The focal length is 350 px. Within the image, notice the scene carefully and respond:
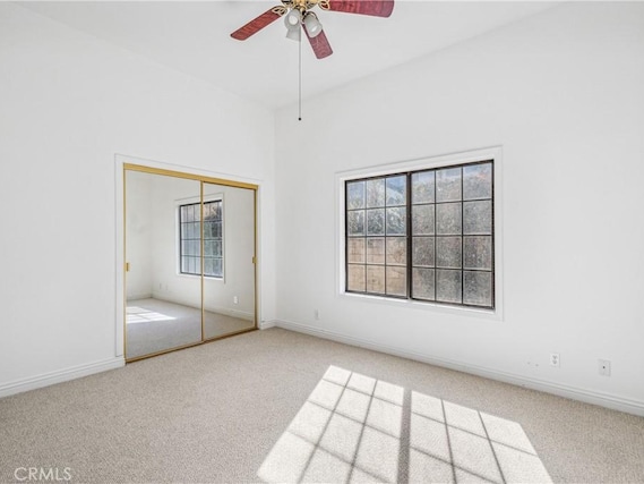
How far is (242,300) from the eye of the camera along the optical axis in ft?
15.5

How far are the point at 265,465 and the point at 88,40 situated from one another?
12.8 feet

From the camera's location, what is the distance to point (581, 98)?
8.65 feet

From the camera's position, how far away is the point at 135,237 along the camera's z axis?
3.74 metres

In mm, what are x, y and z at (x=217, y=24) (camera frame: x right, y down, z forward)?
(-925, -1939, 3109)

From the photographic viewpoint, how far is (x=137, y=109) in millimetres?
3636

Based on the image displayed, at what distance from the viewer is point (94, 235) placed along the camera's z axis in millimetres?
3342

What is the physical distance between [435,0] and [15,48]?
135 inches

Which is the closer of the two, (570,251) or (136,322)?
(570,251)

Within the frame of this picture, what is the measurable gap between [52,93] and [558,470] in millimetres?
4612

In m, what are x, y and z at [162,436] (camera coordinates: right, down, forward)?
(-1.01, 1.24, 2.23)

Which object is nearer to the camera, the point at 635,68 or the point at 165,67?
the point at 635,68

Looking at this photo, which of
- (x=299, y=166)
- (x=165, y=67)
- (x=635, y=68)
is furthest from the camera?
(x=299, y=166)

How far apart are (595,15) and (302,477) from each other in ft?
12.4

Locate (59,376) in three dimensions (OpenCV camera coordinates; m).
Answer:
(-2.31, 1.19, 3.11)

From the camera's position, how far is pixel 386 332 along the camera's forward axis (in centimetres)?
381

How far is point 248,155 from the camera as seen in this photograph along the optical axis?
186 inches

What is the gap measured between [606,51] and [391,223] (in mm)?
2276

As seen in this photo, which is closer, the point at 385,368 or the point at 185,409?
the point at 185,409

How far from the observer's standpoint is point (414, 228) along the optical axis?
12.1 feet

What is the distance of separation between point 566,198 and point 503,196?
1.54 ft

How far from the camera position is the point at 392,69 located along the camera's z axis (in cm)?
378

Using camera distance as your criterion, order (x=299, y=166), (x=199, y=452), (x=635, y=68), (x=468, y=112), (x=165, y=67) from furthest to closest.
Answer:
(x=299, y=166) > (x=165, y=67) > (x=468, y=112) > (x=635, y=68) > (x=199, y=452)
